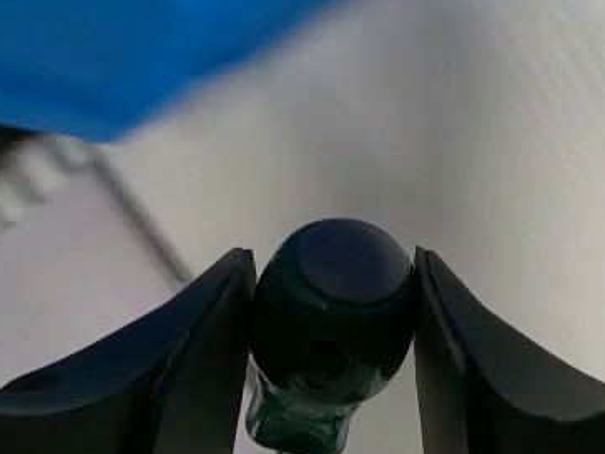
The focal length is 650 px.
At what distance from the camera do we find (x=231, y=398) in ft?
0.381

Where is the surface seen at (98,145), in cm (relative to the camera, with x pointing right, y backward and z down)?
(-8.5, -28.1, -3.5)

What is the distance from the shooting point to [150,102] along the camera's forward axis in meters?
0.192

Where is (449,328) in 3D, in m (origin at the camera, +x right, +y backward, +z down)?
(0.022, -0.095, 0.015)

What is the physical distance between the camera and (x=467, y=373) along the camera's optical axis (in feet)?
0.259

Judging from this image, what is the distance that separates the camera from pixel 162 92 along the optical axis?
0.189 m

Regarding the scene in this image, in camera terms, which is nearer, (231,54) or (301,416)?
(301,416)

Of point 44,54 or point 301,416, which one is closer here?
point 301,416

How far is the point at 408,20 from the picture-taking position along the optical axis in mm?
206

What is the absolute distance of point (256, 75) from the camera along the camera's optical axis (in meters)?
0.237

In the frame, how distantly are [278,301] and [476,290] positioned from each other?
136mm

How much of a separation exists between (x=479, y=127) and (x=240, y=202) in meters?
0.101

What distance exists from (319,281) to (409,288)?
0.059 ft

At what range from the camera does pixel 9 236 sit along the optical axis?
0.327 m

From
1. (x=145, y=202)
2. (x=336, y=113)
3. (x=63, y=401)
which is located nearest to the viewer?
(x=63, y=401)

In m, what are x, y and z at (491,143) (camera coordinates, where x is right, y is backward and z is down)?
(0.063, -0.211, -0.028)

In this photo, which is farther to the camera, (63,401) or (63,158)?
(63,158)

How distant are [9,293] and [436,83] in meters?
0.249

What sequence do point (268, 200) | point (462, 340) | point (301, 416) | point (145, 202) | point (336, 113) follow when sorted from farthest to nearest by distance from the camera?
point (145, 202) > point (268, 200) > point (336, 113) > point (301, 416) > point (462, 340)

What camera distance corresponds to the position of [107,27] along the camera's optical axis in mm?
204

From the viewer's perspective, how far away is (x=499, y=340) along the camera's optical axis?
91mm

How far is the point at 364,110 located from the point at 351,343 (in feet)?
0.411

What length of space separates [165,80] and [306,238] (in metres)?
0.083
